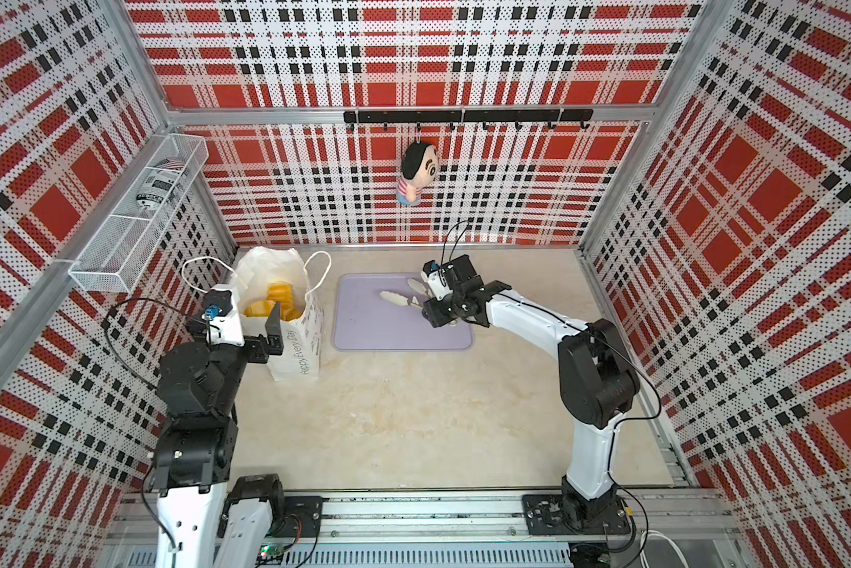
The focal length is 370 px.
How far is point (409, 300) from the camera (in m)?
0.981
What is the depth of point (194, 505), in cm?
42.7
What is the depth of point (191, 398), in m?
0.442
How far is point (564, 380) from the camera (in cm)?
54.3
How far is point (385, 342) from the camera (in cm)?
104.7
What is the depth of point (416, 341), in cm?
101.4
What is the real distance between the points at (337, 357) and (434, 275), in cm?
34.3
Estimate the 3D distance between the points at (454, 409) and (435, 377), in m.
0.094
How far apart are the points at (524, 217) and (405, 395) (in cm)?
69.1
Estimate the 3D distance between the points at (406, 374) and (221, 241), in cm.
74.0
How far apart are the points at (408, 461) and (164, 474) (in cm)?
50.9
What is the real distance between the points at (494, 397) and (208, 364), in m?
0.678
